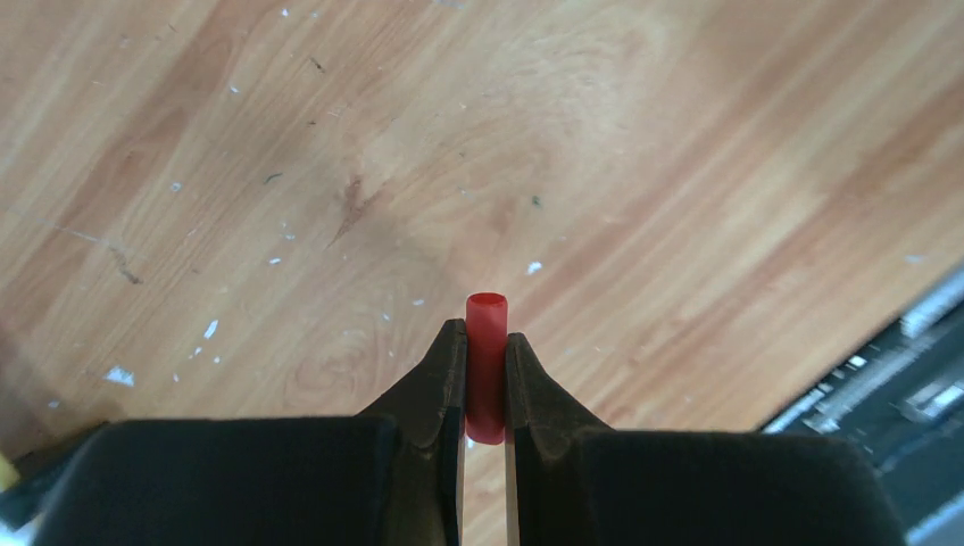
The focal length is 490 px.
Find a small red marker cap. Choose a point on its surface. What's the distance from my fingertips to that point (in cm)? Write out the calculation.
Where the fingertips would meet: at (488, 339), depth ≈ 14.9 cm
Small red marker cap: at (485, 313), depth ≈ 12.7 cm
Forward = object depth - fingertip depth = 12.7 - 14.9 = -2.2 cm
Right of the fingertips ≈ -0.1 cm
Down from the fingertips ≈ -0.9 cm
Distance = √(forward² + right² + down²) = √((-2.2)² + (-0.1)² + (-0.9)²) = 2.4 cm
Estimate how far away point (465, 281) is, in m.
0.19
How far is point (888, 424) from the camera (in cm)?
23.7
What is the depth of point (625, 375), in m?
0.21
